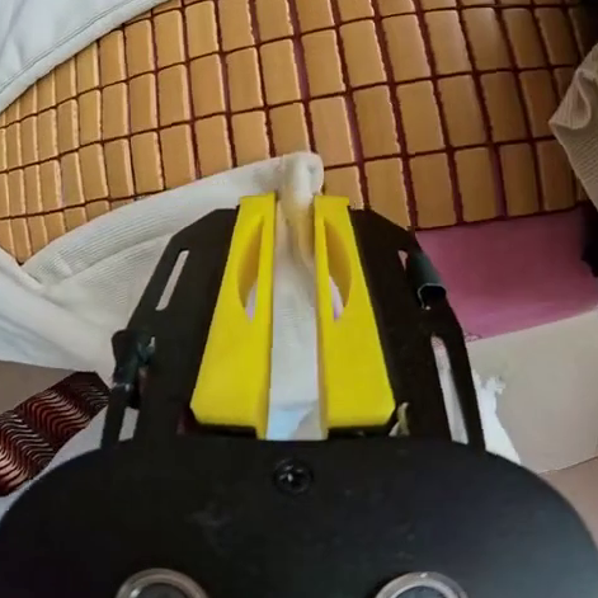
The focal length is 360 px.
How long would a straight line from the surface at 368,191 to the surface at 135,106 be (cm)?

15.2 centimeters.

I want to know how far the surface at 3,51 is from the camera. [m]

0.172 meters.

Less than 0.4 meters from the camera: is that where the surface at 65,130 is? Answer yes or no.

Yes.

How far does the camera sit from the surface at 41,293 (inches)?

9.1 inches.

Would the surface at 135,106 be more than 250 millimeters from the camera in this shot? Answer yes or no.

No.

